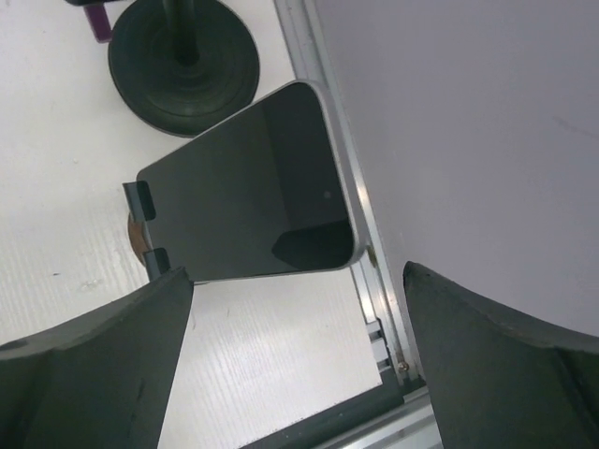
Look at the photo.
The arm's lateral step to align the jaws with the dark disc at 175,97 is 93 mm left.
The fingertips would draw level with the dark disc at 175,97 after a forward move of 167 mm.
